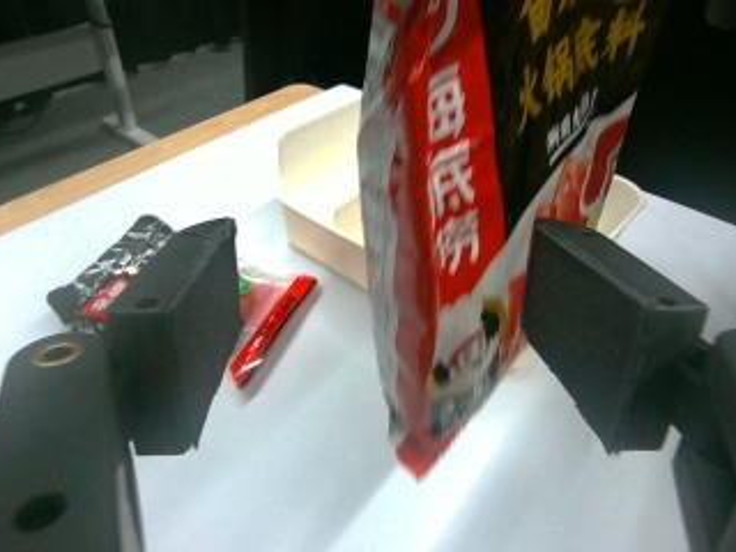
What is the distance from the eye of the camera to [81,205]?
435 millimetres

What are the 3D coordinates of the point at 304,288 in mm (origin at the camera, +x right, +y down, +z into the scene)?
(-46, 9, 362)

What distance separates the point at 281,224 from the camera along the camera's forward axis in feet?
1.426

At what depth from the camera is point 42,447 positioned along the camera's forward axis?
0.056m

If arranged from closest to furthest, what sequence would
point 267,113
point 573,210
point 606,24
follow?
point 606,24, point 573,210, point 267,113

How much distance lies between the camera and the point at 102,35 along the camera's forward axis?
5.144 feet

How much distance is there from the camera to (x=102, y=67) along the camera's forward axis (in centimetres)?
165.8

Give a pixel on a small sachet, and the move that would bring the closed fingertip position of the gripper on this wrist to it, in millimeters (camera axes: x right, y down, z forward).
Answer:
(109, 277), offset (-189, 5, 247)

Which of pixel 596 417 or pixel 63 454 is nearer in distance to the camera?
pixel 63 454

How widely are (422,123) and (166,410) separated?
3.01 inches

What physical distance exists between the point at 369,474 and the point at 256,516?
63 mm

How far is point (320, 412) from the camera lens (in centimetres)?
30.2

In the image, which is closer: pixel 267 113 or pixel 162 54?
pixel 267 113

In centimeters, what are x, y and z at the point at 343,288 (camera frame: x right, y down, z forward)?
(-1.9, 1.0, 38.2)

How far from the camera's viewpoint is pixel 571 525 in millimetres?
263

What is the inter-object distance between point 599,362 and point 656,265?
40.6cm

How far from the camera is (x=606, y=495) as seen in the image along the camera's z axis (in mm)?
276

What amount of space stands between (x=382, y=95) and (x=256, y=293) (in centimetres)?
26.0
